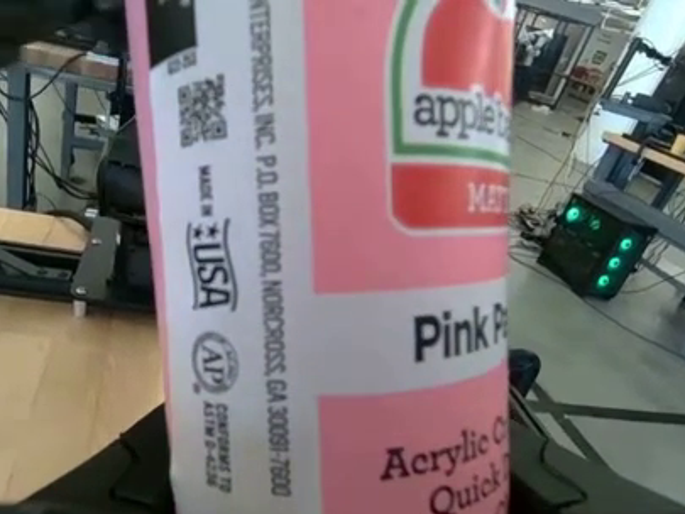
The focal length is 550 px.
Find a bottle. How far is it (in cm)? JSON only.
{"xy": [340, 289], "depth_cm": 5.4}
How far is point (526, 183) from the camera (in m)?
4.466
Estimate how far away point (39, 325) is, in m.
0.496
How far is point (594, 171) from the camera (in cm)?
339.4
